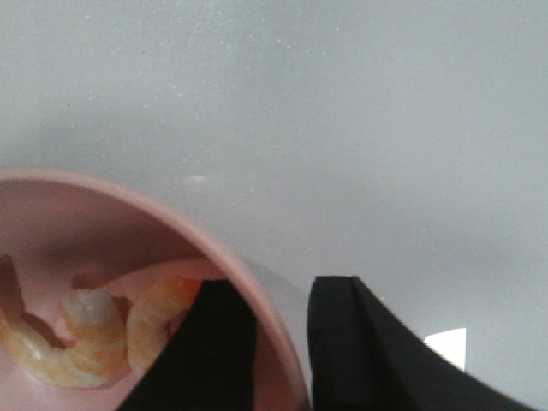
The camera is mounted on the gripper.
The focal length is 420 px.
What distance is the point at <276, 376> from the camera at? Answer in centimeters. Roughly is fine. Say it as you would aloud.
Fourteen centimetres
How far is the point at <77, 386> away from the point at <272, 216>? Answer in centimeters. Roughly is fine. Say it as you would aloud.
Nine centimetres
What is the distance between the camera and the point at <272, 216>? Answer in centimeters. Roughly is fine. Say it as you would aloud.
Fifteen centimetres
What's the depth to the point at <77, 386>? Answer in centimeters. Roughly is fine. Say it as you would aloud.
Fifteen centimetres
How far back from the lens is the point at <541, 136>? Answer in centimeters. Roughly is fine. Say it as you would aloud.
Fourteen centimetres
Check whether the distance from the camera to the point at <123, 105> exceeds 30 centimetres. (yes/no)
No
Judging from the image, how far is the point at <276, 376> from the point at <541, 136>? Answer in centimeters. Roughly is fine. Say it as you would aloud.
Eleven centimetres
